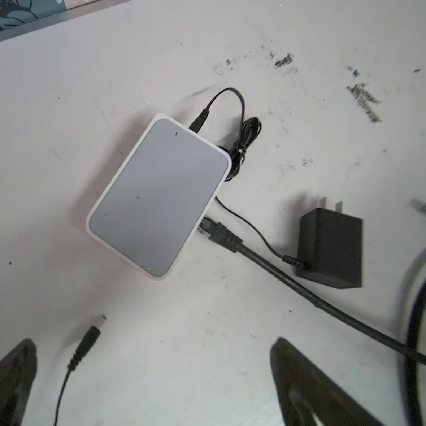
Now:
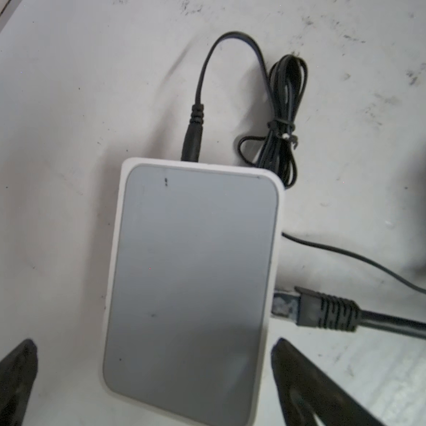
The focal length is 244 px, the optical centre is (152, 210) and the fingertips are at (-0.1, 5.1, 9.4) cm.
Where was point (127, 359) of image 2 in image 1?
[111, 216]
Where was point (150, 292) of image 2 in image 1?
[141, 185]
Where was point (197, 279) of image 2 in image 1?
[170, 190]
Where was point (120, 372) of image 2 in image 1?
[102, 222]
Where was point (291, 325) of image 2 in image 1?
[206, 237]
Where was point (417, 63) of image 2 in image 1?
[308, 157]
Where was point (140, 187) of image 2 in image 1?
[160, 130]
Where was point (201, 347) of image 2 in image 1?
[156, 226]
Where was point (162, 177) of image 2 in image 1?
[175, 130]
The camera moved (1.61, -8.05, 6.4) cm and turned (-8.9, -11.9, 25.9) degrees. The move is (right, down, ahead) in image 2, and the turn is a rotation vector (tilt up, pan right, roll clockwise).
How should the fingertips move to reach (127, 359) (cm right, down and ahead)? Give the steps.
In image 1: (111, 216)
Lens distortion: small
With the camera's turn undone = (111, 216) rotated by (8.9, 11.9, -25.9) degrees = (159, 185)
Disparity in y = 185 - 359 = -174 px
Pixels from centre = 185 - 210 = -25 px
Depth = (focal length × move down - pixels from centre × move ahead) / disparity = (244 × (-8.05) - (-25) × 6.4) / (-174) = (-1964.2 - (-160)) / (-174) = -1804.2 / (-174) = 10.4 cm
Right of the camera ≈ -1.0 cm
Down from the camera ≈ 6.0 cm
From the fingertips = (right, down, depth) - fingertips = (-1.0, 6.0, 10.4) - (-0.1, 5.1, 9.4) = (-0.9, 0.9, 1.0) cm
Between the fingers? maybe
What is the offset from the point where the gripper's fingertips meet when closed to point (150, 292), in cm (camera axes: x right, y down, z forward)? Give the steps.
In image 1: (141, 185)
Lens distortion: small
With the camera's turn undone = (141, 185) rotated by (8.9, 11.9, -25.9) degrees = (172, 143)
Disparity in y = 143 - 292 = -149 px
Pixels from centre = 143 - 210 = -67 px
Depth = (focal length × move down - pixels from centre × move ahead) / disparity = (244 × (-8.05) - (-67) × 6.4) / (-149) = (-1964.2 - (-428.8)) / (-149) = -1535.4 / (-149) = 10.3 cm
Right of the camera ≈ -0.1 cm
Down from the camera ≈ 3.2 cm
From the fingertips = (right, down, depth) - fingertips = (-0.1, 3.2, 10.3) - (-0.1, 5.1, 9.4) = (0.0, -1.9, 0.9) cm
Between the fingers? no
